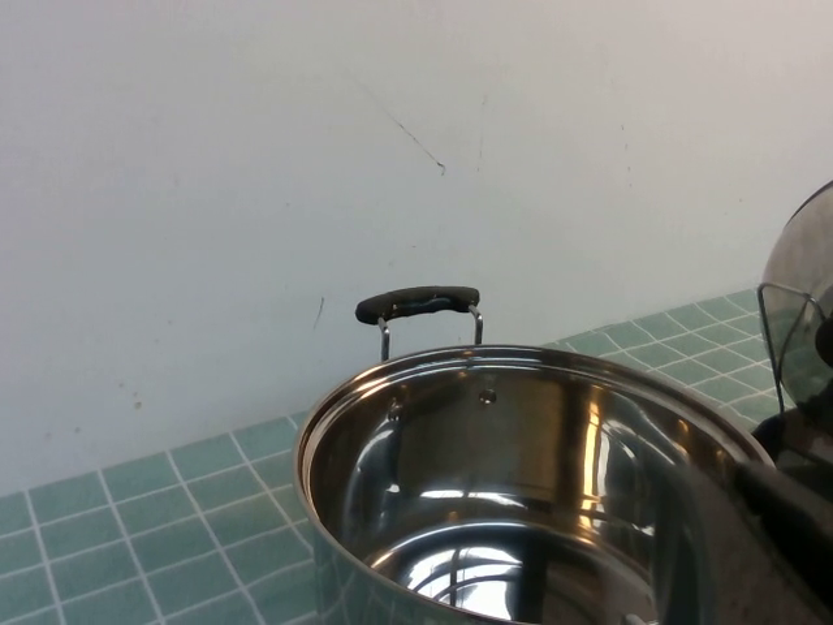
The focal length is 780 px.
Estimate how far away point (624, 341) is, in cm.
85.3
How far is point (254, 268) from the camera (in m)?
0.63
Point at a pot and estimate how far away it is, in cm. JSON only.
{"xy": [482, 482], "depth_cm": 51.4}
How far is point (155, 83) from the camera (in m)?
0.53
